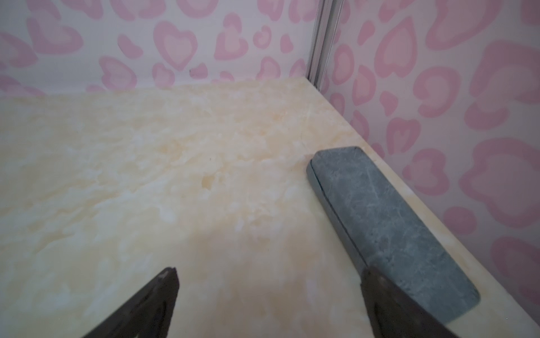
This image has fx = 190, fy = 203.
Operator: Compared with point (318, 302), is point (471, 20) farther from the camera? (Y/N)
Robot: Y
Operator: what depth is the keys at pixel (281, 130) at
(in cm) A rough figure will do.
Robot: keys not visible
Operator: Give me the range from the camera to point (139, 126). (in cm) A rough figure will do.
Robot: 28
